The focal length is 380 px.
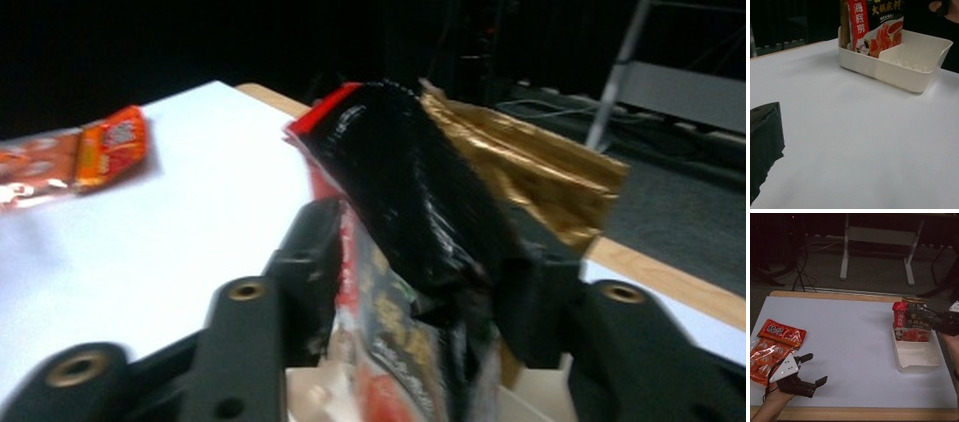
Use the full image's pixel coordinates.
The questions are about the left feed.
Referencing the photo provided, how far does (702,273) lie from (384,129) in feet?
4.76

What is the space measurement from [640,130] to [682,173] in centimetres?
33.1

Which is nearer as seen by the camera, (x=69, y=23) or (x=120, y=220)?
(x=120, y=220)

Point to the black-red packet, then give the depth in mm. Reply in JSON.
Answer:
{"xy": [397, 201], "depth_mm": 80}

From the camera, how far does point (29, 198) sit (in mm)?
438

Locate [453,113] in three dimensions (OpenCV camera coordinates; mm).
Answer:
(36, -43, 169)

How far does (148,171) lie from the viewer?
487 mm

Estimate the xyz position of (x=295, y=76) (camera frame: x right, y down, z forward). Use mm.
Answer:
(-328, -580, 1657)

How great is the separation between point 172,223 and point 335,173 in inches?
14.73

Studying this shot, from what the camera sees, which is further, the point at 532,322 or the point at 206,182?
the point at 206,182

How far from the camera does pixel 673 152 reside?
5.262 feet

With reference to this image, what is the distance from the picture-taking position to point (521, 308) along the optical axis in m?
0.07

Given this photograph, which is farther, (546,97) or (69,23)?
(546,97)

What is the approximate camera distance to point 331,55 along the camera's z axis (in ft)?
5.30

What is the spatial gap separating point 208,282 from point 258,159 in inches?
8.05

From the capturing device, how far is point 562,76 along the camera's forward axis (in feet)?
6.47

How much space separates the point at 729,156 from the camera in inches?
61.24

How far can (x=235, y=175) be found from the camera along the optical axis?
0.47m
